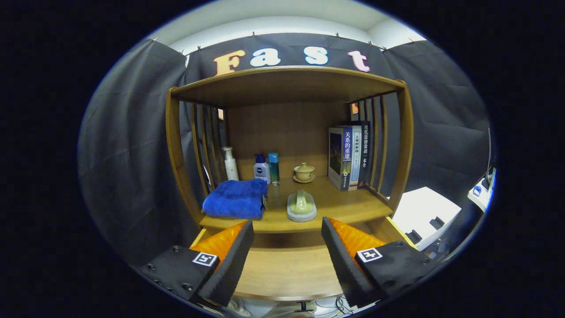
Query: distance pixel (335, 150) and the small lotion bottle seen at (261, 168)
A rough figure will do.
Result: The straight-line distance between pixel (335, 150) and the small lotion bottle seen at (261, 168) is 30 cm.
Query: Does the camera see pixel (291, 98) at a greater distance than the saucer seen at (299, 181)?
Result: no
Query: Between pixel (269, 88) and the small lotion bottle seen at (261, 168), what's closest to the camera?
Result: Comparing pixel (269, 88) with the small lotion bottle seen at (261, 168), the nearer to the camera is pixel (269, 88).
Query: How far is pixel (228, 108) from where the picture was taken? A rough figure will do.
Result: Pixel (228, 108) sits 57 cm from the camera.
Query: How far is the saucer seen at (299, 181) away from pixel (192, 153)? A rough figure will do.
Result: A straight line from the saucer seen at (299, 181) to pixel (192, 153) would be 94 cm long.
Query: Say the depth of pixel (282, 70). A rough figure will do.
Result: In this image, the depth of pixel (282, 70) is roughly 23 cm.
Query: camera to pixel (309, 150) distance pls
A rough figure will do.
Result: Pixel (309, 150) sits 62 cm from the camera.
